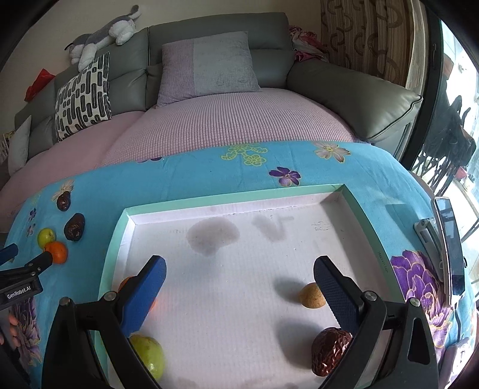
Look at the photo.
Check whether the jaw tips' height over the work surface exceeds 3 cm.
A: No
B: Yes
B
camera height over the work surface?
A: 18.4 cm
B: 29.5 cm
A
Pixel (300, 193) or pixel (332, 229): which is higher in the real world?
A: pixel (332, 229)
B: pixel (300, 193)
B
